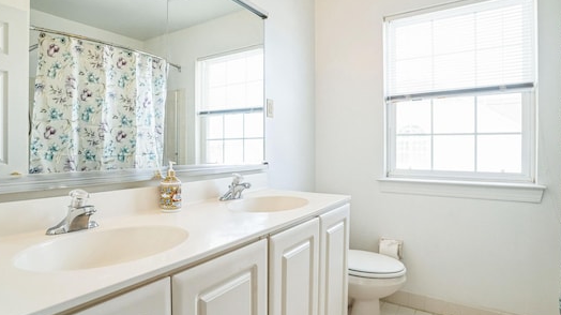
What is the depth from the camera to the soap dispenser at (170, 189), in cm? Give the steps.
Opposite edges: (170, 161), (170, 210)
True span parallel to the image plane ≈ 19.9 cm
Apparent span = 210 − 161 = 49 px
Focal length ≈ 300 px
Depth = focal length × true span / apparent span = 300 × 19.9 / 49 = 121.8 cm
